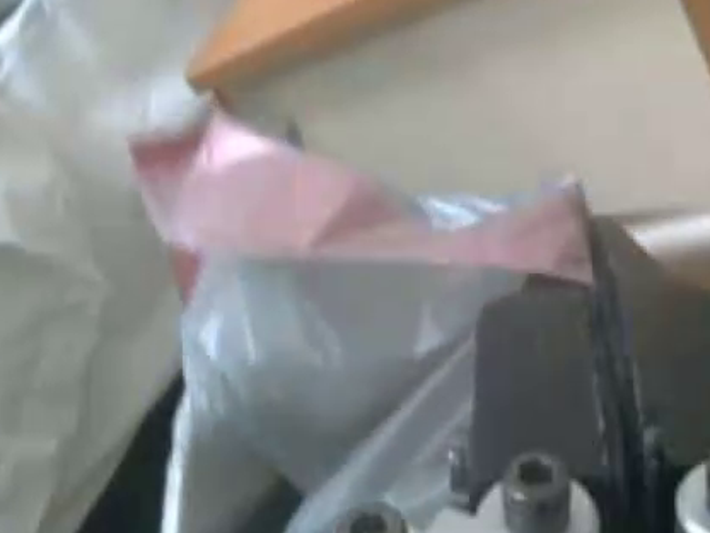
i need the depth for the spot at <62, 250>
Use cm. 57.8 centimetres or so.
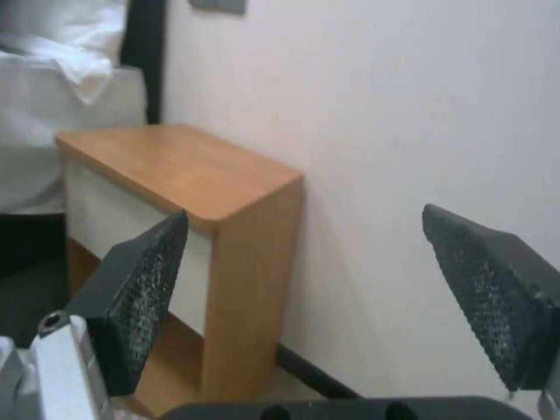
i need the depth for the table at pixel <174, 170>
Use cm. 52.5 centimetres or so.
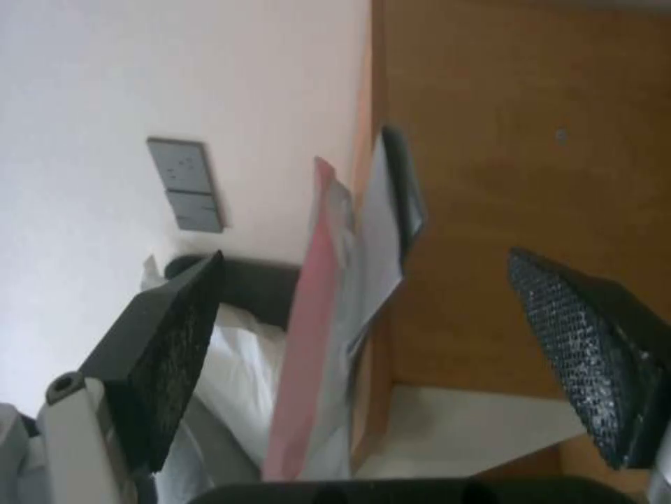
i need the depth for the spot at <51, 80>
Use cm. 48.7 centimetres or so.
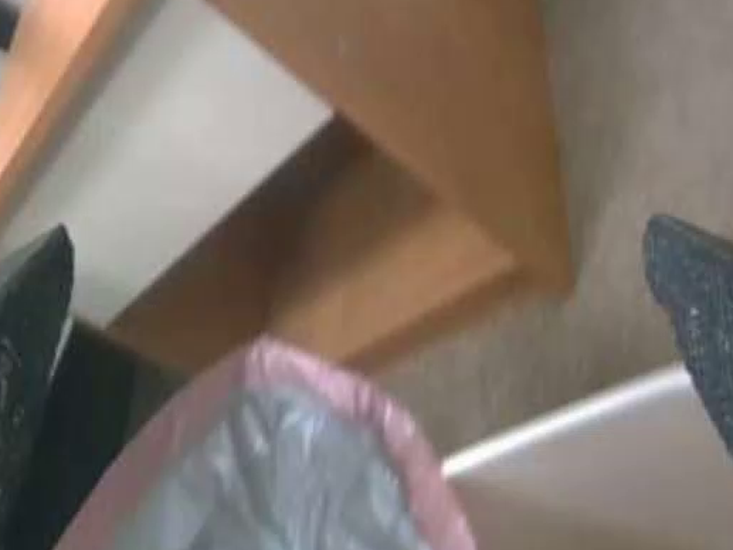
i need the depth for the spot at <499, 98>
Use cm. 66.2 centimetres or so.
